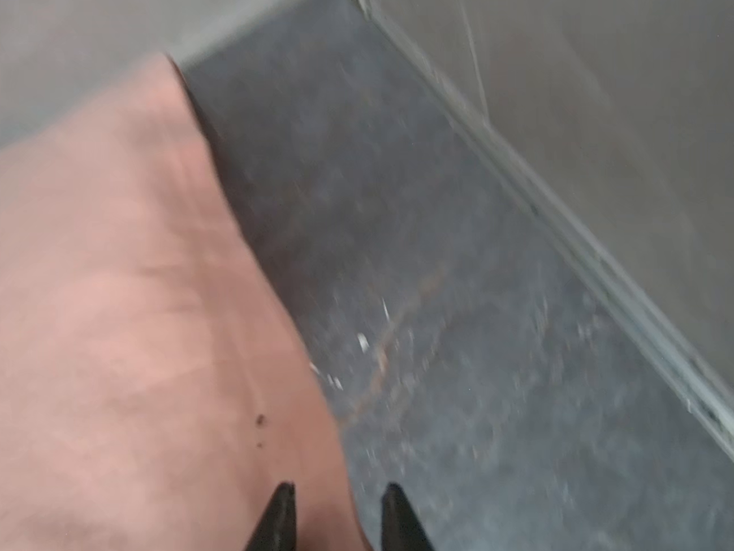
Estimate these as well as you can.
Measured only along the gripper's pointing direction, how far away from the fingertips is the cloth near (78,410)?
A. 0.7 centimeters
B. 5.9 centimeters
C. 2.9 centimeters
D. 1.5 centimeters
B
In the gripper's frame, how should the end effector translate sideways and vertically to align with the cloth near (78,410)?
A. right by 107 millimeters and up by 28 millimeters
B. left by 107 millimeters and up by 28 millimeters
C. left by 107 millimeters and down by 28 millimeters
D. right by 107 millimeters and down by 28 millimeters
C
